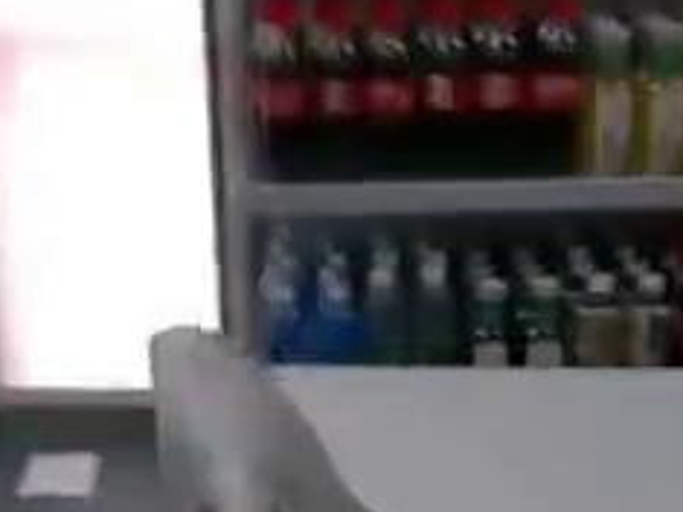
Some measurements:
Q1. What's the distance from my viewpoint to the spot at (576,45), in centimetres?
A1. 134.4 centimetres

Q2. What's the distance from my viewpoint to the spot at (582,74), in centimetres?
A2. 134.0 centimetres

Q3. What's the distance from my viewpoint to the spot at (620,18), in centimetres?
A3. 140.9 centimetres

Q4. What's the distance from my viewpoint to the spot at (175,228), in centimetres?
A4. 206.3 centimetres

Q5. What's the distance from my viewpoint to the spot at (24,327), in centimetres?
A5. 213.8 centimetres

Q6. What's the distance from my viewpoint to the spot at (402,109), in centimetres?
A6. 133.3 centimetres

